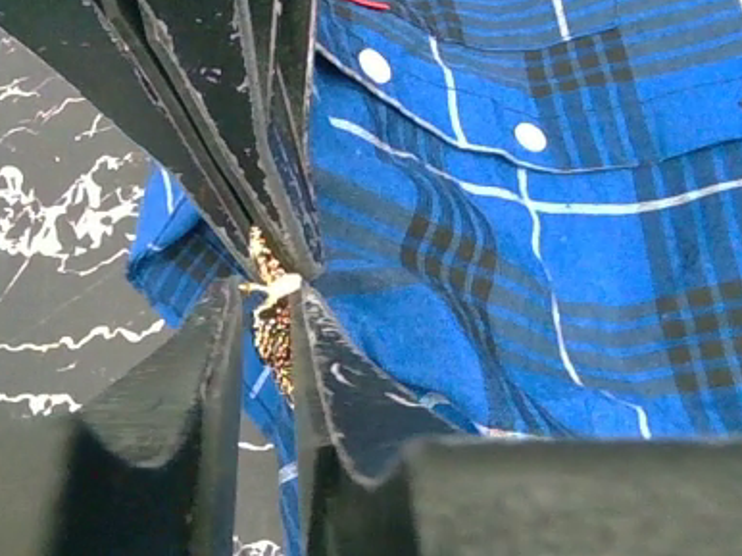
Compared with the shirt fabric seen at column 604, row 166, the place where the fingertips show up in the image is lower.
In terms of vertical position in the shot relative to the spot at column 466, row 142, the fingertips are further down.
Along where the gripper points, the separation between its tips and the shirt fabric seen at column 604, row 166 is 121 mm.
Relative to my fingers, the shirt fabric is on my right.
